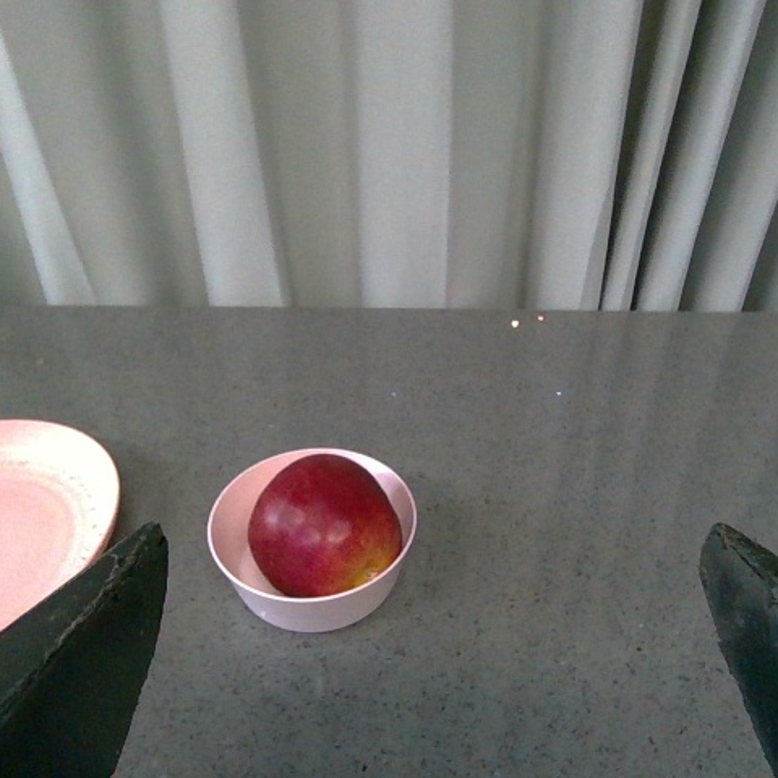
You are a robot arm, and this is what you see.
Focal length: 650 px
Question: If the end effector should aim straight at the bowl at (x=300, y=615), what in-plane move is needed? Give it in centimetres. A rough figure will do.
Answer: Approximately 5 cm to the left and 21 cm down.

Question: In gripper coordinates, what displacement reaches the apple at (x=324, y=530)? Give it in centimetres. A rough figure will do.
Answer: Using the gripper's own axes, the move from the fingertips to the apple at (x=324, y=530) is 4 cm to the left, 16 cm down and 19 cm forward.

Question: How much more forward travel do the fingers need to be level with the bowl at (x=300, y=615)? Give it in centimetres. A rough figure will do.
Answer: Around 17 cm to go.

